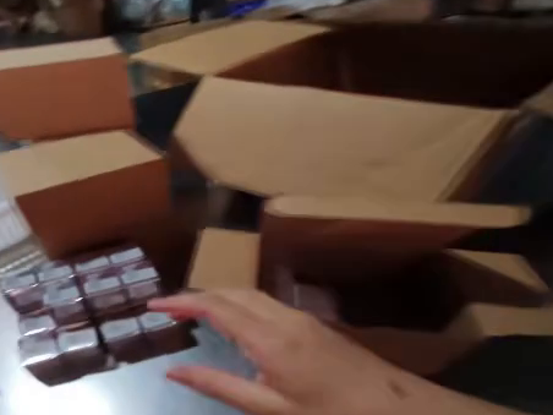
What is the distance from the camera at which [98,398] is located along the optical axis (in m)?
0.334

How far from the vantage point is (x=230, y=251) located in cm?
40.4

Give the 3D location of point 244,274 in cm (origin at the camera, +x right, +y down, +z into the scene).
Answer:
(-3.1, 8.6, 38.4)

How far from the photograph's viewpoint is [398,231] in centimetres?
40.6

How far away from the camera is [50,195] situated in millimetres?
334

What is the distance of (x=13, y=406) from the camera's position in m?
0.303

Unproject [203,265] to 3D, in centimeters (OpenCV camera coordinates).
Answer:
(-7.1, 7.7, 38.4)

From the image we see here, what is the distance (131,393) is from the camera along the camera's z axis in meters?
0.346

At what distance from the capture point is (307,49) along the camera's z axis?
824 millimetres

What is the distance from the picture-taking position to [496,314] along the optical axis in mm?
378

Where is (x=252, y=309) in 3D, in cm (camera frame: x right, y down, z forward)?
(-1.3, 7.4, 21.7)

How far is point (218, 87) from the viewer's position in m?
0.563
